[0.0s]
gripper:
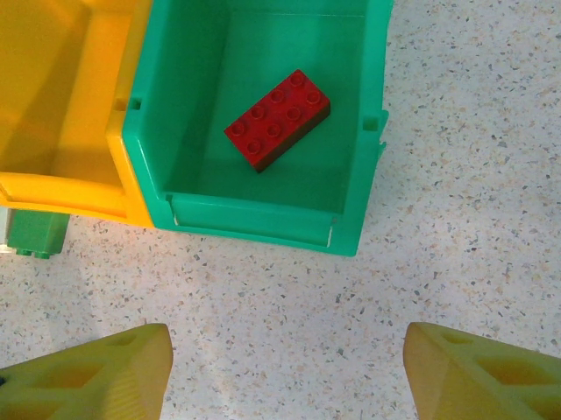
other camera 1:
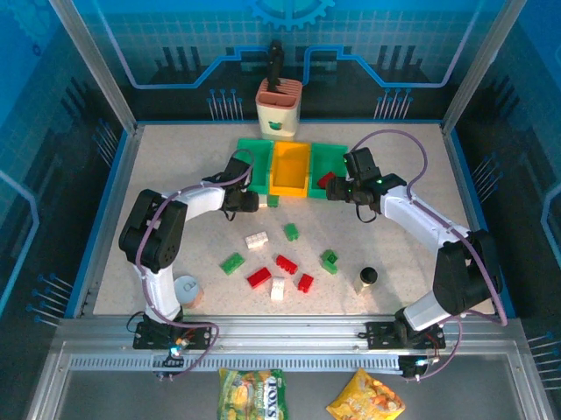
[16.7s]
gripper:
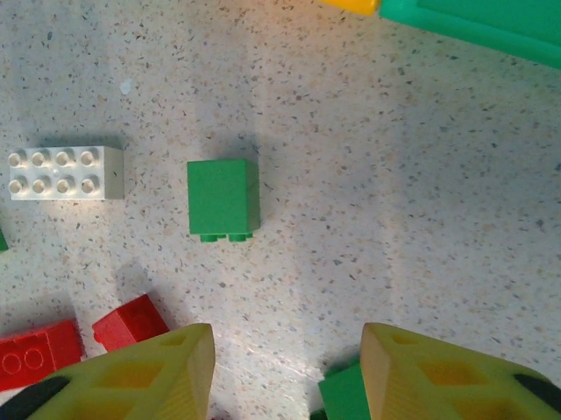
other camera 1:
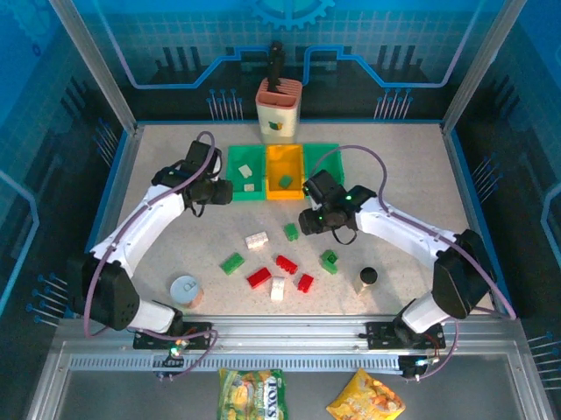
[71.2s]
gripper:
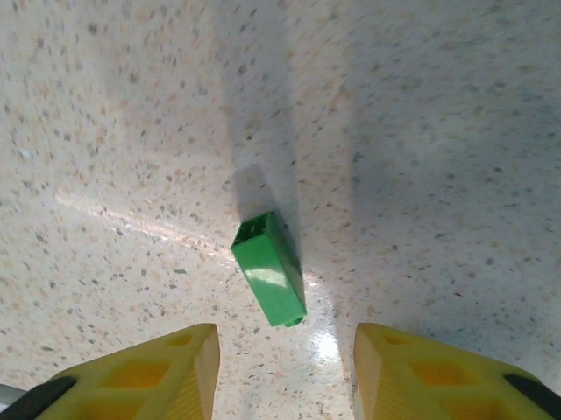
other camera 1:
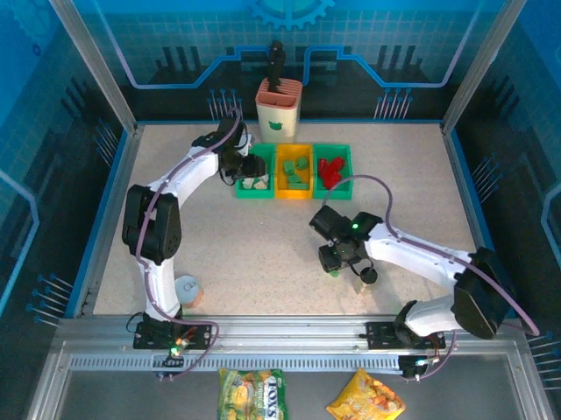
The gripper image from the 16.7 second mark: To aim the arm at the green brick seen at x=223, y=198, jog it 3.1 cm left and 0.1 cm up.
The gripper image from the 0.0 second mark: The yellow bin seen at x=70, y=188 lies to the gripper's left.
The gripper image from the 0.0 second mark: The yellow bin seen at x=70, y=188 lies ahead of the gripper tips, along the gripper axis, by 11.8 cm.
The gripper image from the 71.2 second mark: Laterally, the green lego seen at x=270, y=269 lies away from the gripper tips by 0.6 cm left.
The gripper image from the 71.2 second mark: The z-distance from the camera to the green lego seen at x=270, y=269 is 13.3 cm.
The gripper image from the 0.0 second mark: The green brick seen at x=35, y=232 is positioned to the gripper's left.
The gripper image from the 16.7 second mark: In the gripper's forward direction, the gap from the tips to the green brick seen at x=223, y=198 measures 9.3 cm.
